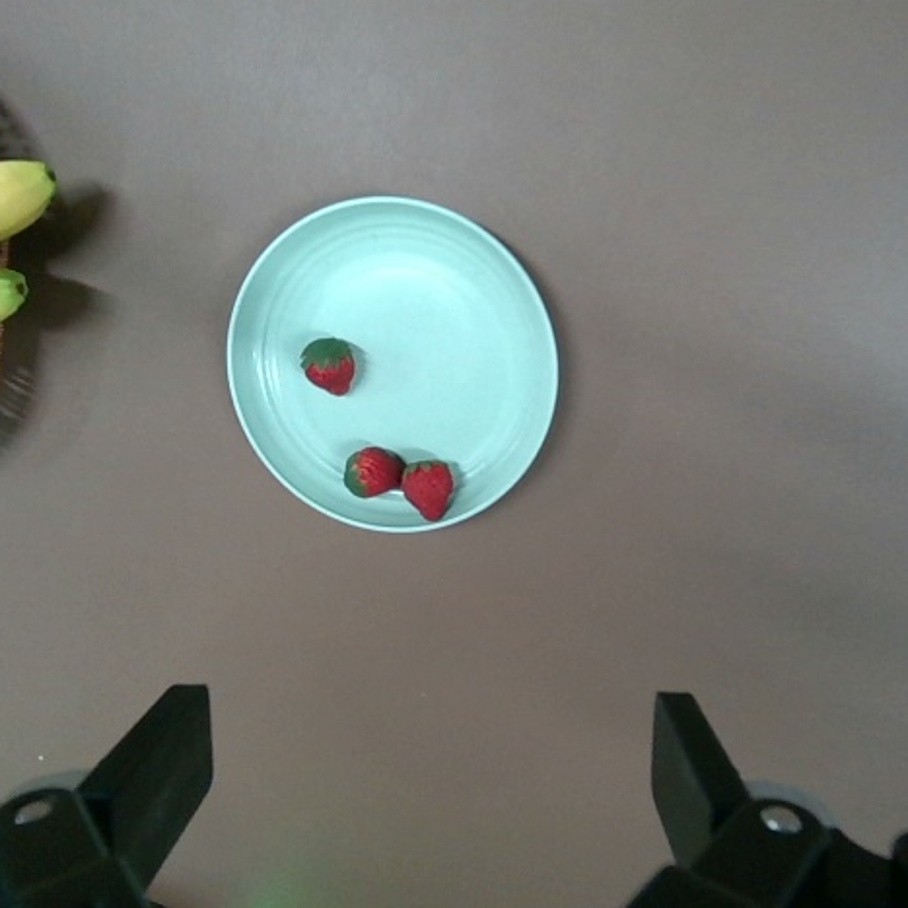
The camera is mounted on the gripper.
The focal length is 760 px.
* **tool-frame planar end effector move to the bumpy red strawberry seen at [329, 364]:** left by 7.8 cm / up by 8.7 cm
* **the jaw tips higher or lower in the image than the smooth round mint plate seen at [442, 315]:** lower
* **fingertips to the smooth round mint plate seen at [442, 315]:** 31.8 cm
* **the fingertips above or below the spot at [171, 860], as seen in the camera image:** above
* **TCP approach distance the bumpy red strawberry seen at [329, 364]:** 28.2 cm
